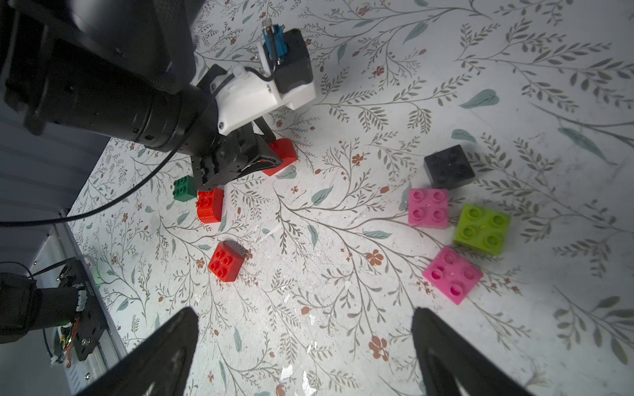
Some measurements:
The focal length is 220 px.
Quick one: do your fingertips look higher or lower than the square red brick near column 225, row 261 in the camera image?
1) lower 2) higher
1) lower
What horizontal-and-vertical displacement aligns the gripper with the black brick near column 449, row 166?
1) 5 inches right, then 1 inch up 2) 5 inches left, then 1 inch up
1) 5 inches right, then 1 inch up
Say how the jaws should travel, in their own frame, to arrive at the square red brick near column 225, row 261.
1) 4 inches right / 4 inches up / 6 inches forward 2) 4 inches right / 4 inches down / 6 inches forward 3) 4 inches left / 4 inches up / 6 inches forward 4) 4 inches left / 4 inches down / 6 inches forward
4) 4 inches left / 4 inches down / 6 inches forward
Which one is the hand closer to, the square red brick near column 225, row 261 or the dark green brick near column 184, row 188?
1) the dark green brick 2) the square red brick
2) the square red brick
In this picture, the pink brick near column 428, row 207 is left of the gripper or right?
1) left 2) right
2) right
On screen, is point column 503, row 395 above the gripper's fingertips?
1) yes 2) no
2) no
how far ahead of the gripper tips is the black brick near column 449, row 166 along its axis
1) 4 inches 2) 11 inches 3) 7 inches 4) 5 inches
4) 5 inches
